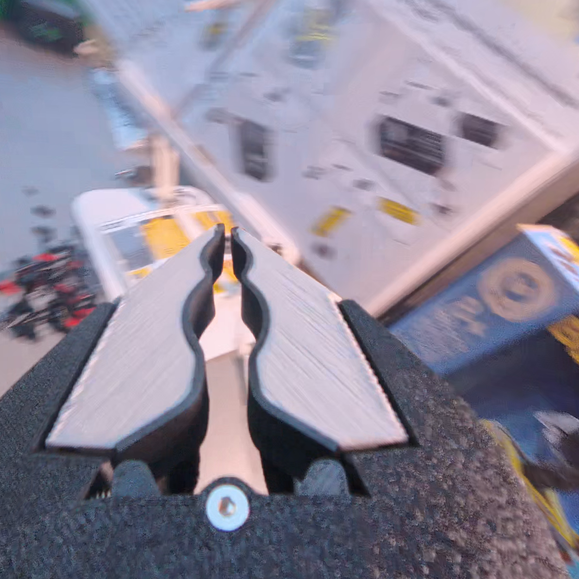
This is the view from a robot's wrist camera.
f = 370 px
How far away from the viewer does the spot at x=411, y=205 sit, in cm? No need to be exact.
Approximately 22 centimetres

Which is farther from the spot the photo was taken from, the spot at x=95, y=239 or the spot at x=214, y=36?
The spot at x=95, y=239

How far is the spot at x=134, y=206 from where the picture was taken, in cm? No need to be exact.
Approximately 40 centimetres

